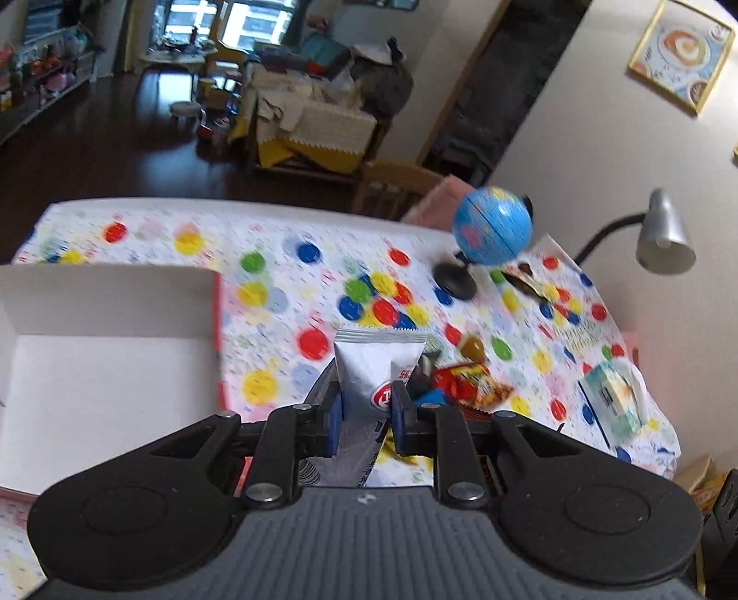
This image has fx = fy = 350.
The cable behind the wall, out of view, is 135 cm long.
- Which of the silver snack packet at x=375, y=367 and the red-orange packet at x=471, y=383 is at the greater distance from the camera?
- the red-orange packet
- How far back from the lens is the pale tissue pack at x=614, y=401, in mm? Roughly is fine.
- roughly 504 mm
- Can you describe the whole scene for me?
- A black gripper is over a table with a colourful dotted covering, with a silvery packet between its jaws. An open white box, a small globe and some other items are on the table, and a lamp reaches in from the right. Behind the table is a room with a dark floor, furniture and bright windows.
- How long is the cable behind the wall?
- 135 cm
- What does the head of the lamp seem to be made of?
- It looks like silvery metal.
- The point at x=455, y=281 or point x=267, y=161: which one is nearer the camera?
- the point at x=455, y=281
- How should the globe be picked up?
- Gently, keeping its stand steady.
